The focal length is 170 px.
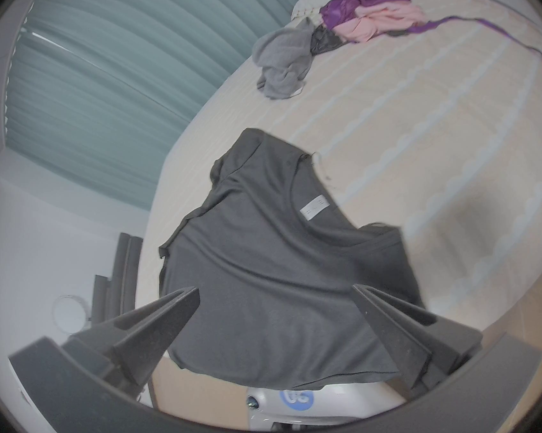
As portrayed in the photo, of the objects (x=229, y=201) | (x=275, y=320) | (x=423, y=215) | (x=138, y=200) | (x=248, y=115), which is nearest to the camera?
(x=423, y=215)

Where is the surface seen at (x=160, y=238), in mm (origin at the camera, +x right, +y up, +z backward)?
(-474, -97, -630)

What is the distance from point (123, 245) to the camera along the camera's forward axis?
1710mm

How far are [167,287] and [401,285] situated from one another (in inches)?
22.04

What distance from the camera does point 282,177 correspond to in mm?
258

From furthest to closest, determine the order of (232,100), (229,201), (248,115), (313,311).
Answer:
(232,100)
(248,115)
(229,201)
(313,311)

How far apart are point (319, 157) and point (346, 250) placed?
14.0 centimetres

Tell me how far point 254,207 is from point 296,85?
0.29 metres

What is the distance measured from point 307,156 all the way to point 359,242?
0.491 ft

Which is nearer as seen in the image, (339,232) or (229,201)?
(339,232)

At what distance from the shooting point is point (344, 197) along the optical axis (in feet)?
0.62

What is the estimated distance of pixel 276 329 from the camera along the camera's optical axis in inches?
7.22

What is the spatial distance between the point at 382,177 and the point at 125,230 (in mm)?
2760

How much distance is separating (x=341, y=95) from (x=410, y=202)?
0.22 meters

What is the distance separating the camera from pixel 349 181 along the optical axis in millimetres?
191

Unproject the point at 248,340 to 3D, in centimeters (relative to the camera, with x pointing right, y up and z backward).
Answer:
(-3.1, -17.4, -20.2)

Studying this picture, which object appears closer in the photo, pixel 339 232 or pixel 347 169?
pixel 339 232

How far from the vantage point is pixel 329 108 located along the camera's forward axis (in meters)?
0.24

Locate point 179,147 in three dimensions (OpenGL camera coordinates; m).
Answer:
(-0.638, 0.473, -1.007)

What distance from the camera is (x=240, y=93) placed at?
57.3 centimetres

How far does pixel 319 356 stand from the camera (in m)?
0.14

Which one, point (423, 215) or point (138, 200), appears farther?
point (138, 200)

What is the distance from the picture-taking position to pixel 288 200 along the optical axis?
0.774ft
